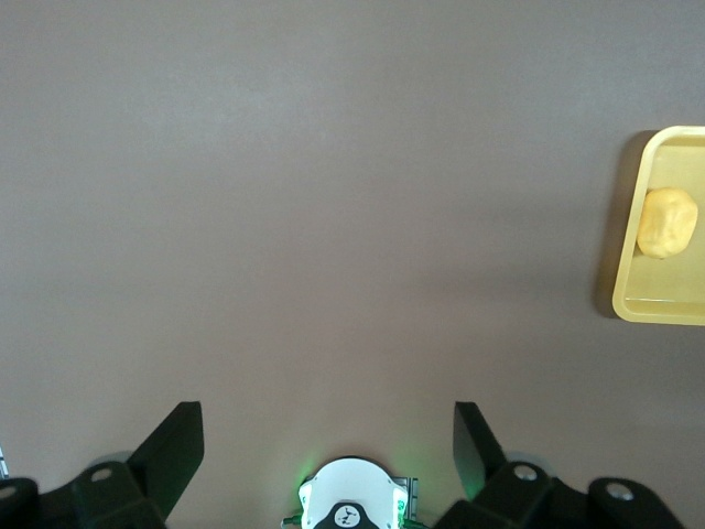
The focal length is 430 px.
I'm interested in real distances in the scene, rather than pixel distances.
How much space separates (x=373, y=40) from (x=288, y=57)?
0.379 ft

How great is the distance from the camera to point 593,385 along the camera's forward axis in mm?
648

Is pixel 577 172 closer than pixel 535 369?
Yes

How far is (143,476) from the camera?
11.3 cm

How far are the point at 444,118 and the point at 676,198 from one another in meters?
0.31

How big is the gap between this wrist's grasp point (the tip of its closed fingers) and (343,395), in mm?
546

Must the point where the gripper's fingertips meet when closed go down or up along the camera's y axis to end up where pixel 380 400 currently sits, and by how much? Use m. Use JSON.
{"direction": "down", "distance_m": 0.150}

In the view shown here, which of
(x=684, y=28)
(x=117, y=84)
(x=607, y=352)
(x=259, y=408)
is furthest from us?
(x=259, y=408)

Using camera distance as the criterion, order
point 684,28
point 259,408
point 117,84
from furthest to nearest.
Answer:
point 259,408 > point 117,84 > point 684,28

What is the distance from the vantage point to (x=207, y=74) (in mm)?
578

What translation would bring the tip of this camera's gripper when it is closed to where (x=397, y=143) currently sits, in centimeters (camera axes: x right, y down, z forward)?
(6.7, -23.3, 41.8)

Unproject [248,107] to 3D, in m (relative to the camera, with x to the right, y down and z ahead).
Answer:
(-0.148, -0.222, 0.585)

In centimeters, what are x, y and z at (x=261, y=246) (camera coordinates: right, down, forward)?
(-14.0, -3.4, 63.7)

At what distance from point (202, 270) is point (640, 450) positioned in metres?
0.74

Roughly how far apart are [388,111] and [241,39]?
217 millimetres

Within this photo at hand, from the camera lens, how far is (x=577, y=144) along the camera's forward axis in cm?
56.4

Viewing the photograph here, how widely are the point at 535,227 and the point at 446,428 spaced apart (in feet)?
1.14

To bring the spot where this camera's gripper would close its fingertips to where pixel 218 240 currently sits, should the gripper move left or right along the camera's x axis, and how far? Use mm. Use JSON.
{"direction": "left", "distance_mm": 196}

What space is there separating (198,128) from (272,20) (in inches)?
6.90

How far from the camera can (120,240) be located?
0.65 meters

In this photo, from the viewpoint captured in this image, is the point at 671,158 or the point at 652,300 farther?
the point at 652,300

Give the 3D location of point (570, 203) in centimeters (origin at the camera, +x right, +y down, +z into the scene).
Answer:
(29.5, -9.1, 58.4)

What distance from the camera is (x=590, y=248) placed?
1.961 ft

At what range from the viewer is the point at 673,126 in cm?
54.8

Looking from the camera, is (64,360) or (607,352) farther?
(64,360)

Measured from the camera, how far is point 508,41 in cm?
53.7

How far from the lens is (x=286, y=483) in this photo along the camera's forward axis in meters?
0.75
